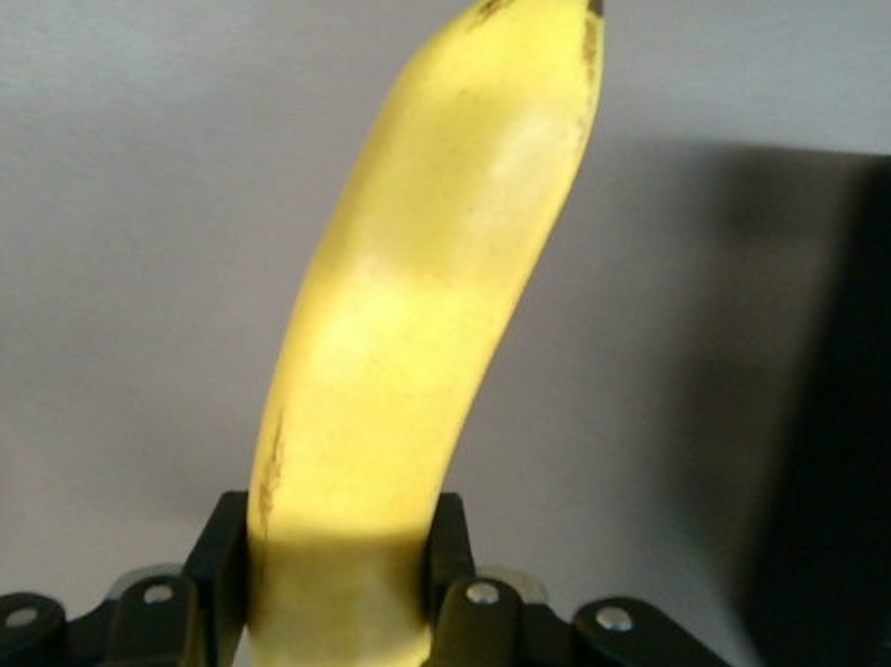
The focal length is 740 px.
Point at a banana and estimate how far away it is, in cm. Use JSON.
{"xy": [465, 171], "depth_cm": 11.4}
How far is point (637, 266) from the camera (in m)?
0.307
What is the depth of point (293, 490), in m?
0.131
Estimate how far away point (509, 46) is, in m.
0.113
